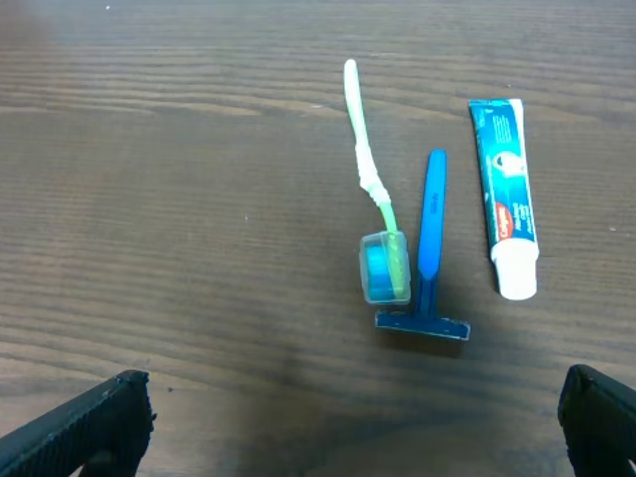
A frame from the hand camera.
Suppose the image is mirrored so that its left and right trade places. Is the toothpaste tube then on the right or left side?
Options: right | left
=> left
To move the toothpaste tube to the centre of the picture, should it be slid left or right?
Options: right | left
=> left
